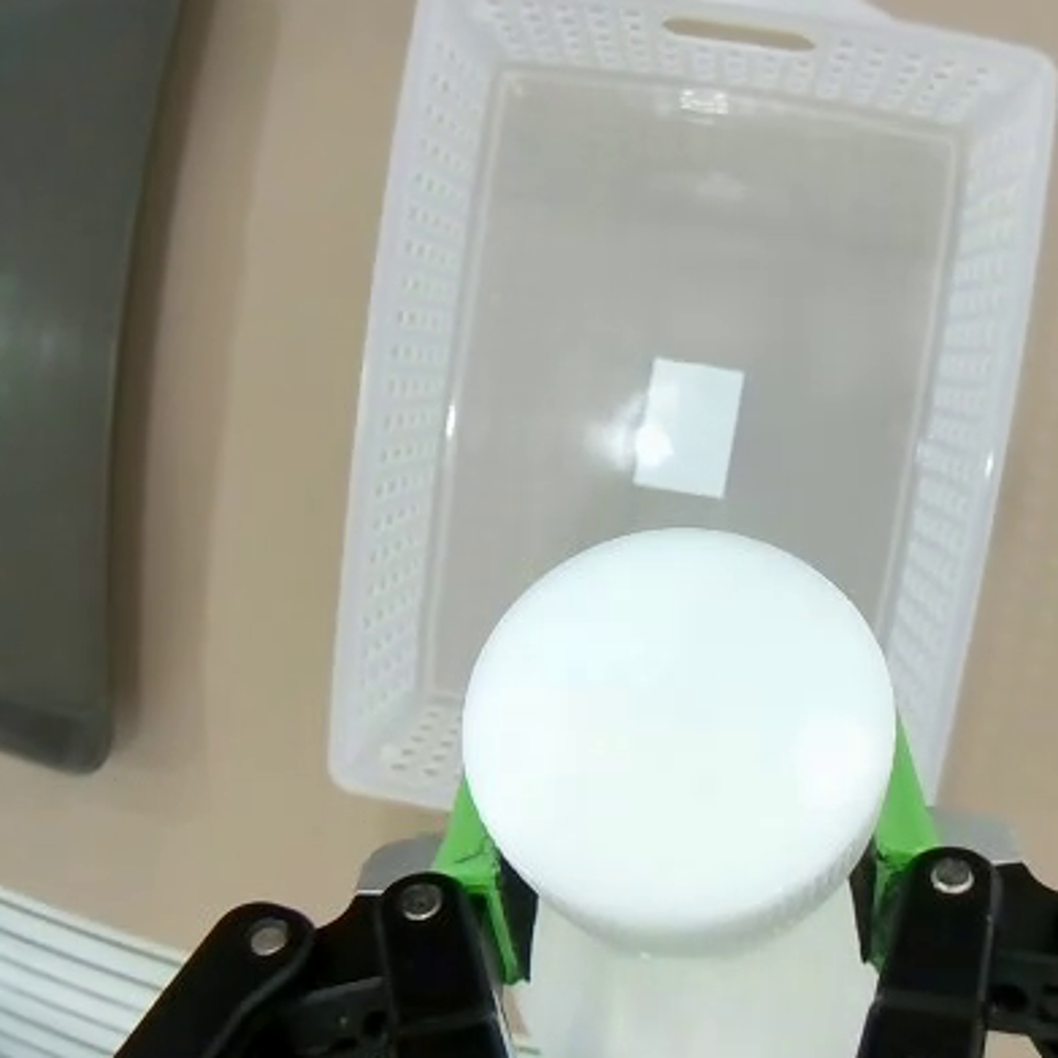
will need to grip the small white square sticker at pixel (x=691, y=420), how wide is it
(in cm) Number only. 3.8
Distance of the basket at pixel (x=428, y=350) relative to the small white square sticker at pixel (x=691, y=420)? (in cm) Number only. 10.4
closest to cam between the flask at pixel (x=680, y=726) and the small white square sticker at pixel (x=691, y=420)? flask
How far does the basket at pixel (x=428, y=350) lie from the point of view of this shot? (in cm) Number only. 35.1
